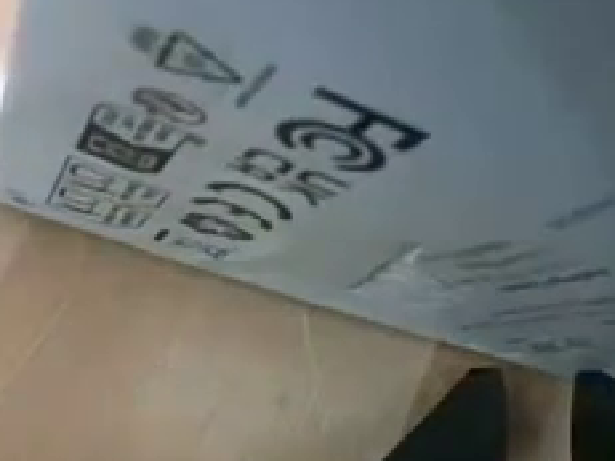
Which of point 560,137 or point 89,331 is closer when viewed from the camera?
point 560,137

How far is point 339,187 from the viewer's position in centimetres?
7.5

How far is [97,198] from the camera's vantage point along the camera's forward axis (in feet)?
0.30

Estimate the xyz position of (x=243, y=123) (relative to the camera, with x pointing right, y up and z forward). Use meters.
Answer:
(-0.005, 0.008, 0.069)

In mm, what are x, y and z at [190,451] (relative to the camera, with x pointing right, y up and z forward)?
(-13, -25, 99)

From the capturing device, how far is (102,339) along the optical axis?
9.8 cm

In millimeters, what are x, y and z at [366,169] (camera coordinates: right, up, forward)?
(5, 5, 71)

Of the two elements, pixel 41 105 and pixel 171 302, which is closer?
pixel 41 105

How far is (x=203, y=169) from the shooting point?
79mm

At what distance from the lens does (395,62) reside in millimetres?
55

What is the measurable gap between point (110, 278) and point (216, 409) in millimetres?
19

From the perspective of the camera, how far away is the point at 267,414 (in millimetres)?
103

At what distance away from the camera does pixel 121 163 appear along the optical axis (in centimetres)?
8.2

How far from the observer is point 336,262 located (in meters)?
0.09

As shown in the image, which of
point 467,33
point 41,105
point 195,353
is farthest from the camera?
point 195,353

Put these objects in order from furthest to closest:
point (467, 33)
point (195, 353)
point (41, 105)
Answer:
point (195, 353) > point (41, 105) > point (467, 33)

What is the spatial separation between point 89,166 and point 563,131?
0.05m

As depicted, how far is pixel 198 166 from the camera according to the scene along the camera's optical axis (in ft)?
0.26

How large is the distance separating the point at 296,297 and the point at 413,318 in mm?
15

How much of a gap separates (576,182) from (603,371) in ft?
0.18

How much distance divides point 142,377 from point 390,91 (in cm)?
5.3
